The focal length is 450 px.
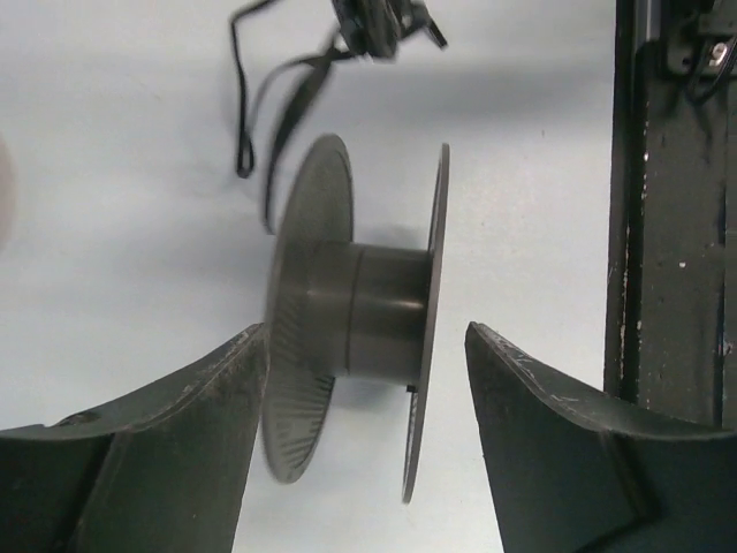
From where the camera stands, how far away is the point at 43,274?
400 millimetres

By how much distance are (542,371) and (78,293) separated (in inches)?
16.47

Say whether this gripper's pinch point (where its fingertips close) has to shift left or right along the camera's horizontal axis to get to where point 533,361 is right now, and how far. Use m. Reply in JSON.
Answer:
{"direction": "right", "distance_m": 0.042}

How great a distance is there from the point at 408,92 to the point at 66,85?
31.8 cm

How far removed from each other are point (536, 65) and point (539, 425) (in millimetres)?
372

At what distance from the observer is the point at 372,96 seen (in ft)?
1.263

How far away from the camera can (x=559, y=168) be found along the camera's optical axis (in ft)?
1.202

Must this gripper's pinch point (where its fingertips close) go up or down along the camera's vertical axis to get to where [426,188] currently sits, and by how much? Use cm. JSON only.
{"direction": "up", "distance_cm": 9.4}

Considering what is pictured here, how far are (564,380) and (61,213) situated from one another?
1.485 feet

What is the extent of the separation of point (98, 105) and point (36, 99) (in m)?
0.063

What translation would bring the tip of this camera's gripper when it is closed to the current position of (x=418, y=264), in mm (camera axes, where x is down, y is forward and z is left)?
(-26, 94, -27)

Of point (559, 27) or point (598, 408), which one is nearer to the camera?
point (598, 408)

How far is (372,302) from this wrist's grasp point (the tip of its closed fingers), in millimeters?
82

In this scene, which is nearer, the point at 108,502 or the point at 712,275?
the point at 108,502

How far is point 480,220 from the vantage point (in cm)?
36.8

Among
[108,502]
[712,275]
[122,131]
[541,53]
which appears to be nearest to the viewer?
[108,502]

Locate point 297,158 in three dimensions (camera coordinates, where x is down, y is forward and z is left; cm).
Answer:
(-10.5, 38.8, 6.5)

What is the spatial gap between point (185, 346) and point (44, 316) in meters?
0.136

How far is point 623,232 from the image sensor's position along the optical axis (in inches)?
14.10

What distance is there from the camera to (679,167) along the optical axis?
354mm

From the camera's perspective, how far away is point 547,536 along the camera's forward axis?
0.275 ft

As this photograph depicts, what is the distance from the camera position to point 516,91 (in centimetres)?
37.5

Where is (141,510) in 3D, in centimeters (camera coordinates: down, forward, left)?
(3.6, 6.9, 3.6)

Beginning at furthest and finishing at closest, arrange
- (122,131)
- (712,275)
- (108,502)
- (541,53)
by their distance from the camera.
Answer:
(122,131)
(541,53)
(712,275)
(108,502)

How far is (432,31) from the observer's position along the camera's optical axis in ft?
1.257

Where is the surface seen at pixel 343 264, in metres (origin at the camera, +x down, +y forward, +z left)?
(-0.008, 0.239, 0.015)

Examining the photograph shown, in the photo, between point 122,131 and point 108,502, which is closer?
point 108,502
